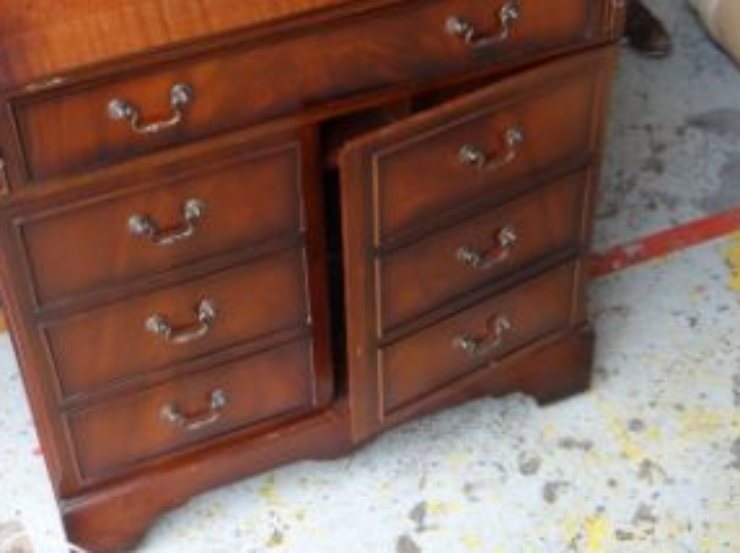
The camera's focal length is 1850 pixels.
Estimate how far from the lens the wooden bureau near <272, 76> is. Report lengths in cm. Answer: About 206.8 centimetres
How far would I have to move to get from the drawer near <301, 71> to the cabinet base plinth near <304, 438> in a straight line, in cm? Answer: About 55.2 centimetres
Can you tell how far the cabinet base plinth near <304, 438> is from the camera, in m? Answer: About 2.385 metres
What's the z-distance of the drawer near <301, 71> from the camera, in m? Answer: About 2.078 metres
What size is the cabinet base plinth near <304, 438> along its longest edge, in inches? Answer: About 28.3 inches
